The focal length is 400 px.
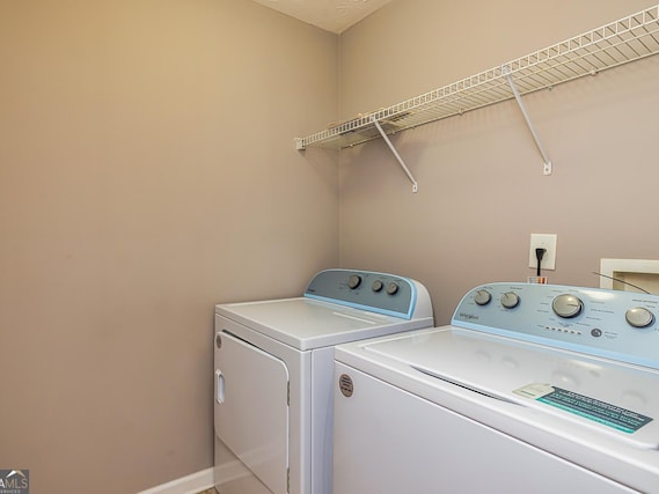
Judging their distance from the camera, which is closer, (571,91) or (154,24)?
(571,91)

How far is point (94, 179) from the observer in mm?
1560

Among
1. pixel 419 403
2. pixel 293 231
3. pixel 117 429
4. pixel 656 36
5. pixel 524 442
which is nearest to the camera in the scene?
pixel 524 442

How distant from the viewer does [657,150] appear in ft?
3.72

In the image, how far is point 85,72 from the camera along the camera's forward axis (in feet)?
5.04

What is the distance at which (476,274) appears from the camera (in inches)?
62.5

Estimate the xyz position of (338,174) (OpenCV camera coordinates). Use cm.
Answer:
(5, -42, 227)

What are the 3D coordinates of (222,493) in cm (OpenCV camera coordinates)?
(-47, 108, 174)

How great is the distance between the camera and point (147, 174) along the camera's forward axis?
1675 millimetres

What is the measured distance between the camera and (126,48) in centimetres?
162

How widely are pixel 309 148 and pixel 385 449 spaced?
1599mm

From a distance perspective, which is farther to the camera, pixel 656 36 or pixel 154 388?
pixel 154 388

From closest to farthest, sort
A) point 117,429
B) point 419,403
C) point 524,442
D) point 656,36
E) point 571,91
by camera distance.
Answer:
point 524,442, point 419,403, point 656,36, point 571,91, point 117,429

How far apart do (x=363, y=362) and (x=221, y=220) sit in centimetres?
112

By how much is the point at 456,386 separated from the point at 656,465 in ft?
1.09

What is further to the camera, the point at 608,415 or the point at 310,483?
the point at 310,483

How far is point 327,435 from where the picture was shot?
1.21m

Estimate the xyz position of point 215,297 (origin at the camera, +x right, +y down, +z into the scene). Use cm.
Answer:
(-53, 24, 185)

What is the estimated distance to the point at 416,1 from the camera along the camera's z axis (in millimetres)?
1806

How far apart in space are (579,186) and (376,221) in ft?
3.08

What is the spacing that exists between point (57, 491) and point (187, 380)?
0.59 meters

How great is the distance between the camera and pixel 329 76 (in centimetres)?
224

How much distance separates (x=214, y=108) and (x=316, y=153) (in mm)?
588
